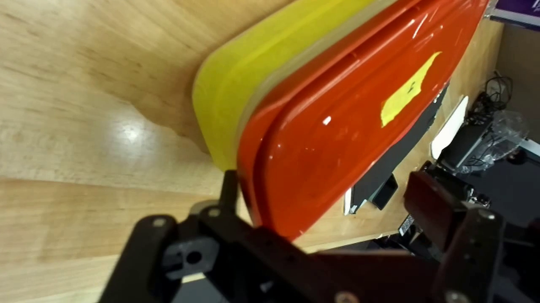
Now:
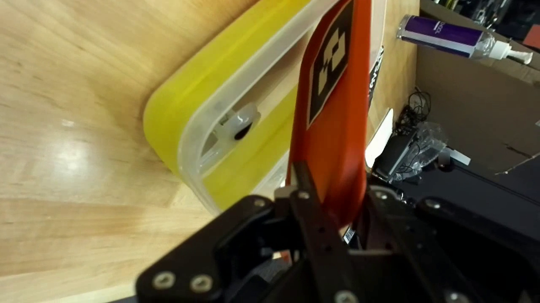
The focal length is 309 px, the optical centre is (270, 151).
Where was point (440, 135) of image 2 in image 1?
[520, 126]
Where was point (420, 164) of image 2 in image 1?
[492, 157]
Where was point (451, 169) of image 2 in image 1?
[522, 162]
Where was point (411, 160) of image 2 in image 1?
[482, 153]
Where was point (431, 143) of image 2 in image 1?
[508, 134]
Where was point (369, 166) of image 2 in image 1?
[435, 157]
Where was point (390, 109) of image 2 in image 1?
[465, 97]
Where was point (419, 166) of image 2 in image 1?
[492, 159]
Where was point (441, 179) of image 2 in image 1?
[509, 172]
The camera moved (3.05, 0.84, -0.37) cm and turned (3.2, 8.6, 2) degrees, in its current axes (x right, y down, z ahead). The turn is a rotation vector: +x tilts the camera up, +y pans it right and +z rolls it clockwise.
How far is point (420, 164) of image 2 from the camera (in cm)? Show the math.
In image 1: (492, 157)
Lens distortion: small
Without the rotation = (492, 157) rotated by (-3.2, -8.6, -2) degrees = (429, 167)
Parallax in x = 429 - 420 = 9 px, too small to triangulate
Estimated depth ≈ 109.1 cm
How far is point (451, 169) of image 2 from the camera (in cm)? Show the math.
In image 1: (522, 162)
Lens distortion: small
Without the rotation = (522, 162) rotated by (-3.2, -8.6, -2) degrees = (454, 170)
Parallax in x = 454 - 451 = 3 px, too small to triangulate
Estimated depth ≈ 363.7 cm
